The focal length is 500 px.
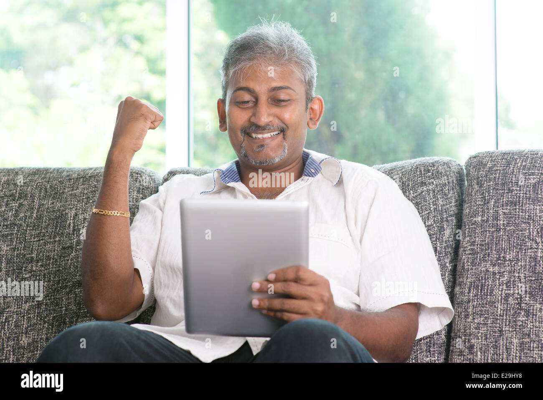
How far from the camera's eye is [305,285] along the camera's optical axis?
0.96 m

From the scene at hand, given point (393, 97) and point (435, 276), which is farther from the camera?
point (393, 97)

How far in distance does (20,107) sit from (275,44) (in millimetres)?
2103

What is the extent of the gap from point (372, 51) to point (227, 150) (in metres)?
0.92

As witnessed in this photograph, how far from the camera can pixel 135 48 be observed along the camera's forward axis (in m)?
2.77

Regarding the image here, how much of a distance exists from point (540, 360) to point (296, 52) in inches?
41.1

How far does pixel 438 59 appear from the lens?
2.42 m

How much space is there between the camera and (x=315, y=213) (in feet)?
4.43

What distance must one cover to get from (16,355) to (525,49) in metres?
2.41

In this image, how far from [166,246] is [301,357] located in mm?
651

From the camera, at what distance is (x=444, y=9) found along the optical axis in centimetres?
241

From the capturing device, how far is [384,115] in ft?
8.23

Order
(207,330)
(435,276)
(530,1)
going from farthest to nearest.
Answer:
1. (530,1)
2. (435,276)
3. (207,330)

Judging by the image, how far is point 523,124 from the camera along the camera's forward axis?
2322 mm

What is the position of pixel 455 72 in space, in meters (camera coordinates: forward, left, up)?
(2.40, -0.89, 0.61)

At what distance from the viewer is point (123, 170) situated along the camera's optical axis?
129 centimetres

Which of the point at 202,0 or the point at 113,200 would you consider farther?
the point at 202,0

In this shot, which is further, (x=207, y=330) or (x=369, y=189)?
(x=369, y=189)

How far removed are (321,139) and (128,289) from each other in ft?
5.14

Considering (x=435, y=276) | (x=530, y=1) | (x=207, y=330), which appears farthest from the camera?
(x=530, y=1)

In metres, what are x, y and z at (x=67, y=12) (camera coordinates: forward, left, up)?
(2.83, 1.16, 1.07)

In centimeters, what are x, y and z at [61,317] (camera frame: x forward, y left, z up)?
(150, 64, -36)

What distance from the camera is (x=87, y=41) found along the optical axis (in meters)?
2.81
